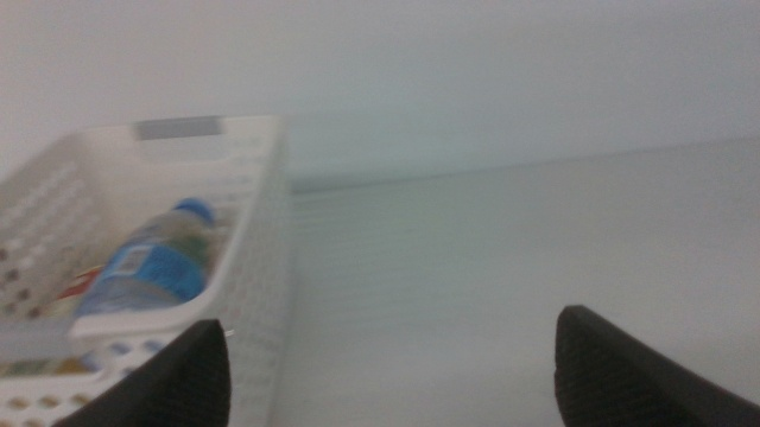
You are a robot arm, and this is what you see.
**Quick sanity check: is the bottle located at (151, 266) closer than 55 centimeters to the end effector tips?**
Yes

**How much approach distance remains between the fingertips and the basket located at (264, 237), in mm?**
Looks like 215 millimeters.

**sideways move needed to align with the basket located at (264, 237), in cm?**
7.7 centimeters to the left, more or less.

